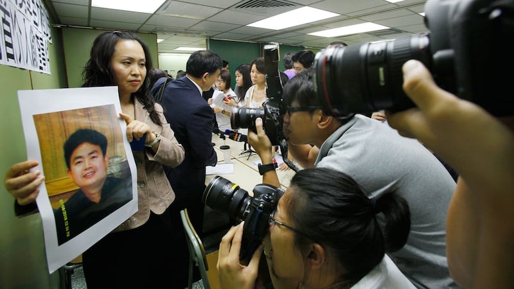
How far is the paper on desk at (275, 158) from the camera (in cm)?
214.8
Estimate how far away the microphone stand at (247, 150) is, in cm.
252.3
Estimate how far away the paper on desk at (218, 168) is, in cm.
205.5
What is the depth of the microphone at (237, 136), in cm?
157.6
